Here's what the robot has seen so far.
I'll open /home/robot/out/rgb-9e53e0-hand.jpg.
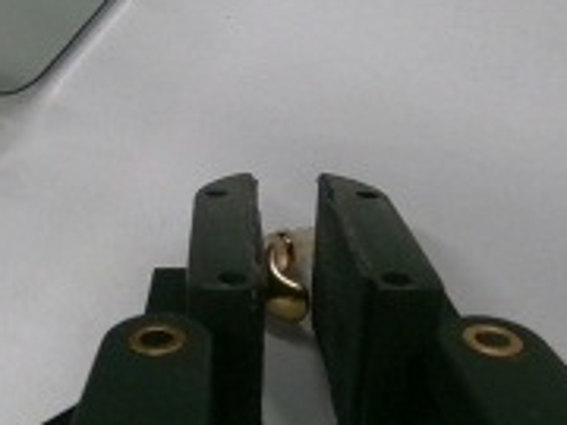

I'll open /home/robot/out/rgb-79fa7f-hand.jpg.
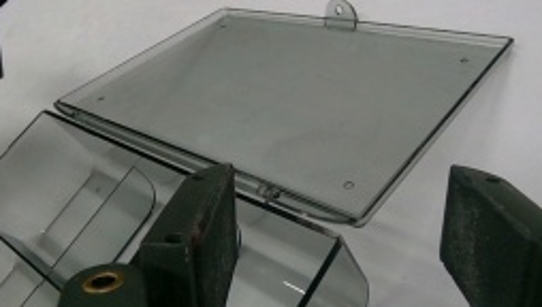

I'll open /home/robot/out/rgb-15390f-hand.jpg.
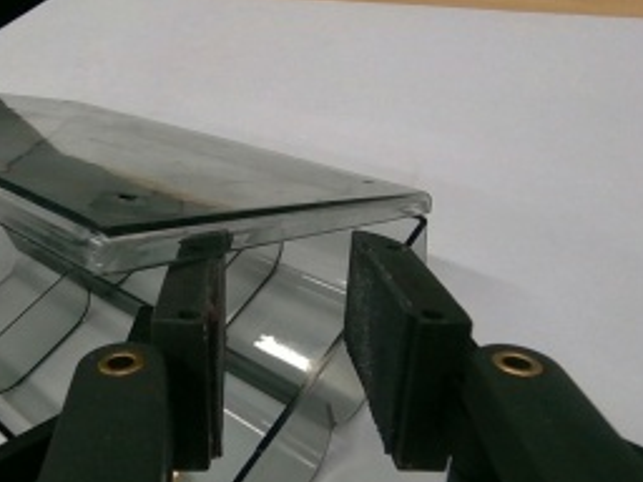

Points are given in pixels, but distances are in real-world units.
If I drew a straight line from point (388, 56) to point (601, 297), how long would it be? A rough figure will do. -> The straight-line distance between point (388, 56) and point (601, 297) is 20 cm.
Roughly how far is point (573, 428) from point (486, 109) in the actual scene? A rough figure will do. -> As the crow flies, point (573, 428) to point (486, 109) is 24 cm.
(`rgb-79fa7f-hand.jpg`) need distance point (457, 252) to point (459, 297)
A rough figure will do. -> Point (457, 252) and point (459, 297) are 6 cm apart.
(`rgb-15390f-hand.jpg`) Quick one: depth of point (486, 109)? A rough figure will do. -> Seen from the camera, point (486, 109) lies at a depth of 28 cm.
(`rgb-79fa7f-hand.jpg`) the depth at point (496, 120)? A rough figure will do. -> In camera coordinates, point (496, 120) has a depth of 18 cm.
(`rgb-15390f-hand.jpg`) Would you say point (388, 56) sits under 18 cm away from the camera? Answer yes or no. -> No
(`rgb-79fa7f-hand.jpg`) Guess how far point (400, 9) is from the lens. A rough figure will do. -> Point (400, 9) lies at roughly 24 cm from the camera.
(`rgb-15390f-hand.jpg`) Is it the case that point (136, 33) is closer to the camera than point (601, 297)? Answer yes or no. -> No
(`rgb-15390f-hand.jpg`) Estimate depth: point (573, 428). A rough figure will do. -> The depth of point (573, 428) is 6 cm.
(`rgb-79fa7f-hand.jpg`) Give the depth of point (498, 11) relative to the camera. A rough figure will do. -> Point (498, 11) lies at roughly 21 cm from the camera.
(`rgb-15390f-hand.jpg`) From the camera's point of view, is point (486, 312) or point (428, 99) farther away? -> Between point (428, 99) and point (486, 312), the one lying at greater depth is point (428, 99).
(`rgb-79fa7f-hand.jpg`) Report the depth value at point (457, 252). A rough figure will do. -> The estimated depth of point (457, 252) from the camera is 10 cm.
